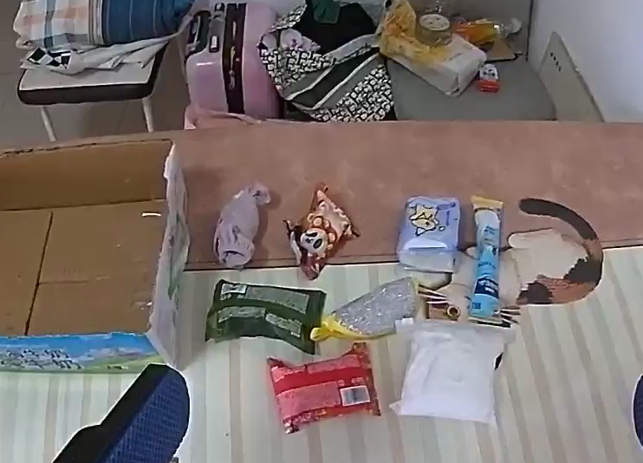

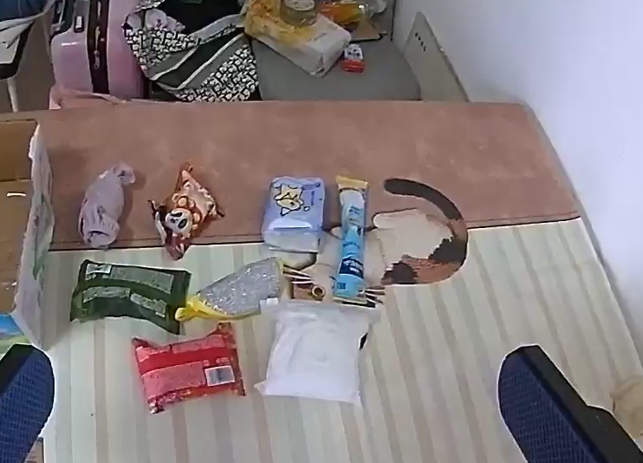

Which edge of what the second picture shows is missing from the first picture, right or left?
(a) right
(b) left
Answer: a
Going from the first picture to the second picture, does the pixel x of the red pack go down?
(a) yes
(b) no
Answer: a
